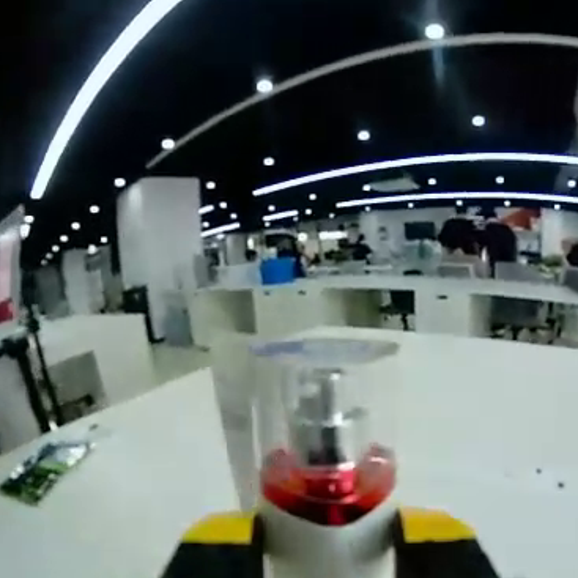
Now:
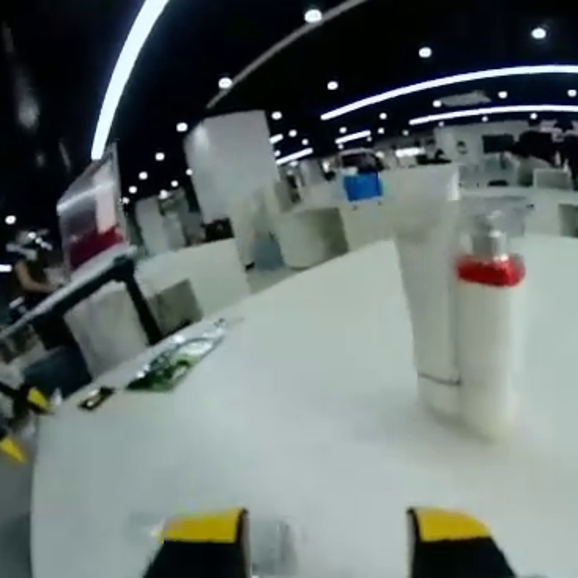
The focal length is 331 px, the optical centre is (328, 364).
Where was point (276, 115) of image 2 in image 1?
[210, 185]
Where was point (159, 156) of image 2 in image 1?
[94, 209]
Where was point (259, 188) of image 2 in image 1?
[179, 259]
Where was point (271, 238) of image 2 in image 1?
[184, 313]
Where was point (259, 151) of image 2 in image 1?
[185, 222]
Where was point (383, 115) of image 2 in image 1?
[312, 196]
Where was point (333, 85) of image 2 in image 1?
[269, 161]
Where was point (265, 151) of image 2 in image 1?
[192, 222]
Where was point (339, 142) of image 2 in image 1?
[266, 220]
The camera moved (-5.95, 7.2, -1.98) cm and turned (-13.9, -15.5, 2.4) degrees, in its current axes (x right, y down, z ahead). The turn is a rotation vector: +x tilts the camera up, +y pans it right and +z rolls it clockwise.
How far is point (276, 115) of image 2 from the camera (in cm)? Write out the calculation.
Same point in image 1: (210, 185)
Lens distortion: too large to triangulate
Depth by eye ≈ 429.1 cm
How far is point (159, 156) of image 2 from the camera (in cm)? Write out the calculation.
Same point in image 1: (94, 209)
Lens distortion: too large to triangulate
Depth by eye ≈ 423.4 cm
